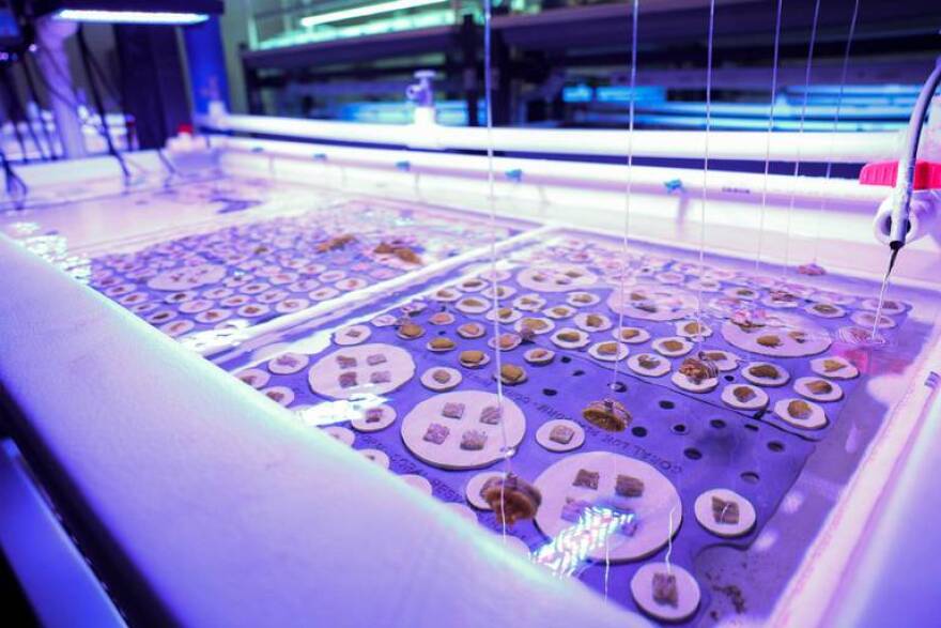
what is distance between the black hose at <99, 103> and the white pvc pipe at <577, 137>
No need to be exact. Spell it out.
thirty-four inches
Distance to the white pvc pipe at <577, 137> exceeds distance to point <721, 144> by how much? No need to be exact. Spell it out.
five inches
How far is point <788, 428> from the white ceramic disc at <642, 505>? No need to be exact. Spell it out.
five inches
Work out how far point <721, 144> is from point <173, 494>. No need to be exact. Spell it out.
twenty-six inches
